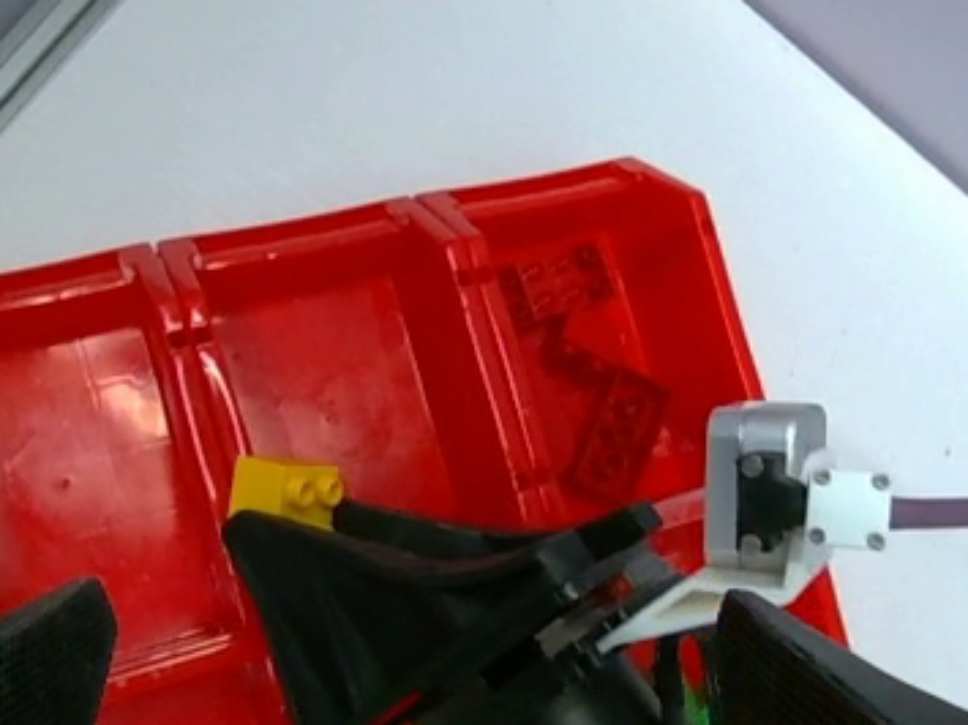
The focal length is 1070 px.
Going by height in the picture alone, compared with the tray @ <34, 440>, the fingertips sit lower.
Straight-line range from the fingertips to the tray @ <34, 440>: 0.360 m.
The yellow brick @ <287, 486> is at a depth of 0.349 m.
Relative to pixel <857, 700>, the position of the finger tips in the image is higher.
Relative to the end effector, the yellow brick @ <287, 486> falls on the left.
